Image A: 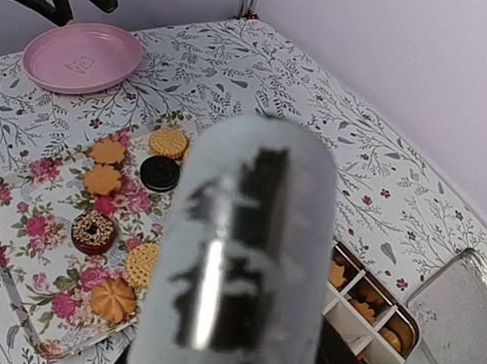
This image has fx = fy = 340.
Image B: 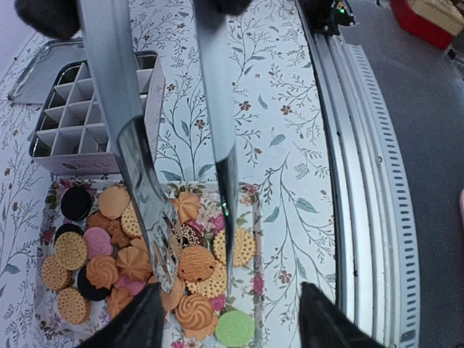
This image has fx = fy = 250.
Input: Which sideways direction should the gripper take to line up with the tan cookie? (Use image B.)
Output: Left.
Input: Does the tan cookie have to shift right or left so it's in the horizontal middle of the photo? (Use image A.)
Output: Right.
